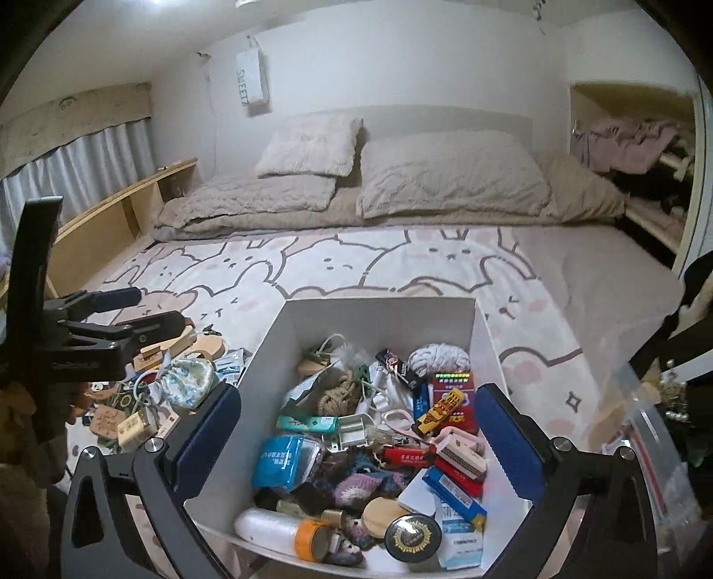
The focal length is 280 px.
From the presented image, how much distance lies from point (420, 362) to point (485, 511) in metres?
0.212

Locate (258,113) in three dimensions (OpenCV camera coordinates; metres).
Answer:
(-0.486, -0.934, 1.022)

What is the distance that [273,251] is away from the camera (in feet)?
2.539

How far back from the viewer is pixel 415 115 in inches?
38.39

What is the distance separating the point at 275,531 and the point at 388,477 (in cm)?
12.2

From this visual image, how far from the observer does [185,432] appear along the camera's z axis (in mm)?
72

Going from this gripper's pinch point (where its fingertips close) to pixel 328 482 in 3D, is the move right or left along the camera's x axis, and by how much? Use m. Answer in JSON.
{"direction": "left", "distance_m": 0.032}

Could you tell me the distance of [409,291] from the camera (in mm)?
551

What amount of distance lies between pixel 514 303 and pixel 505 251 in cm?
21.5

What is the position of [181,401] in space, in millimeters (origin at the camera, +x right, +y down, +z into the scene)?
(-267, 143, 332)

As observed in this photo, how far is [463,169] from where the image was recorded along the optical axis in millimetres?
784

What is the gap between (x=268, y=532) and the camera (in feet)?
0.585

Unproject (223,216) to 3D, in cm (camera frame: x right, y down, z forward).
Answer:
(-50.7, -33.9, 90.2)

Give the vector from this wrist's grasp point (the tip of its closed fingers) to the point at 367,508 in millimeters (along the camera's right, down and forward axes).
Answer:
(7, 152, 77)

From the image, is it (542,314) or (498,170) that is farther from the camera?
(498,170)

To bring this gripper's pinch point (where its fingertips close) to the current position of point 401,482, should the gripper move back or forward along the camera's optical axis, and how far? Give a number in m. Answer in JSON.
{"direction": "forward", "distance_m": 0.104}

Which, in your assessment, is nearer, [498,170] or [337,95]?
[498,170]

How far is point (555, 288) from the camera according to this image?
18.94 inches

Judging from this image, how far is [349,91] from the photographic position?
3.084 feet

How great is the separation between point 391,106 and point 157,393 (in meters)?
1.287

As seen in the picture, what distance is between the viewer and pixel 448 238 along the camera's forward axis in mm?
724

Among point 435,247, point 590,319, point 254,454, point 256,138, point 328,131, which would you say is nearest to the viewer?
point 254,454

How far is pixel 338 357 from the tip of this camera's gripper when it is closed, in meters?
0.265

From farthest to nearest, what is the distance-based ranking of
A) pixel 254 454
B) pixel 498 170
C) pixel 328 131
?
pixel 328 131 > pixel 498 170 > pixel 254 454

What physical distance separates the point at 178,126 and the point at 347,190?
3.725 ft

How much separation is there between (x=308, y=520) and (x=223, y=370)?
0.298 metres

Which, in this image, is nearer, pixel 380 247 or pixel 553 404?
pixel 553 404
